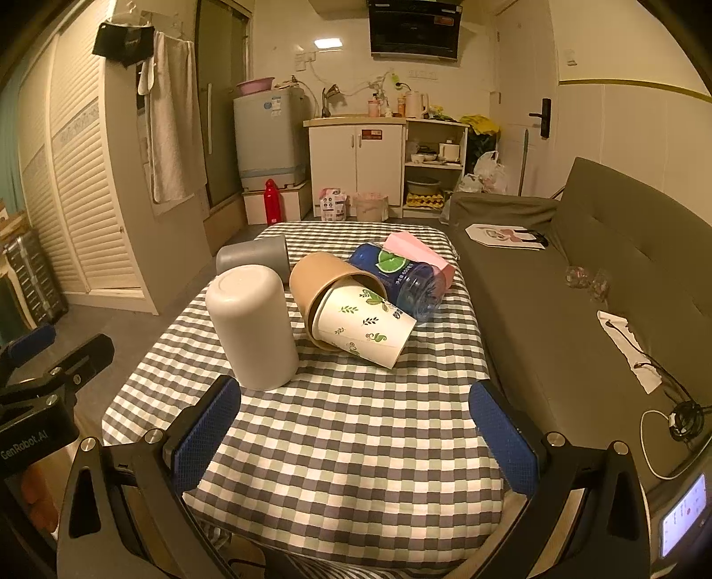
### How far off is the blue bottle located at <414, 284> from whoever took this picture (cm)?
I'd say 28.1 centimetres.

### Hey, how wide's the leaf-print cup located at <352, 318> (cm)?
8.2 centimetres

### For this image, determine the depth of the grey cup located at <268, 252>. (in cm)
Somewhere near 34.9 centimetres.

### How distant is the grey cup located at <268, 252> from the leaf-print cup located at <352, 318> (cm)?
17.7 centimetres or so.

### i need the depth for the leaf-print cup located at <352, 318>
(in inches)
Estimated at 9.4 inches.

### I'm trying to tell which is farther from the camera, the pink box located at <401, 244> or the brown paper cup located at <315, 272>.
Farther: the pink box

